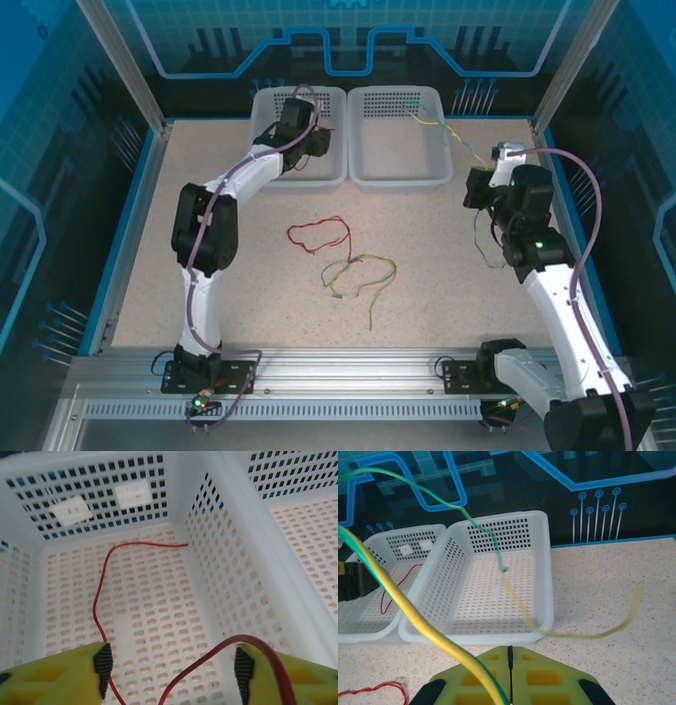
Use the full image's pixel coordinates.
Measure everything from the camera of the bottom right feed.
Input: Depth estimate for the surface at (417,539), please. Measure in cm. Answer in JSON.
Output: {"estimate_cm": 60.3}
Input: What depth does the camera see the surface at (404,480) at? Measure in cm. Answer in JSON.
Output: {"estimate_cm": 49.4}
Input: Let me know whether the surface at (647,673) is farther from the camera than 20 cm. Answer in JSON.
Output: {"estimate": true}
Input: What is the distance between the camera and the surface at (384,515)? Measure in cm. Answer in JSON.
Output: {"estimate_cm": 58.2}
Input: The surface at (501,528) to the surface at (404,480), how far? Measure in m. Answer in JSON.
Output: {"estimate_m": 0.258}
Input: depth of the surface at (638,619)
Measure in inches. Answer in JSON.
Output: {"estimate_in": 15.0}
